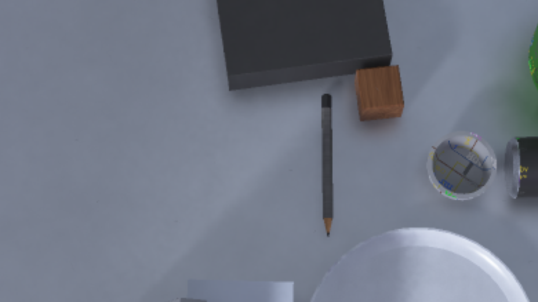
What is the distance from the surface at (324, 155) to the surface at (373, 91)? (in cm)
7.0
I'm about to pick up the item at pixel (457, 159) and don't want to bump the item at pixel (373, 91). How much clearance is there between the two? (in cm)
4.1
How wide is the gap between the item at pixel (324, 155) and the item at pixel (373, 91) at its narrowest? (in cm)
2.2
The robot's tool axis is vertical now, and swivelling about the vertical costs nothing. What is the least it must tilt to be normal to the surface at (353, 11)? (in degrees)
0
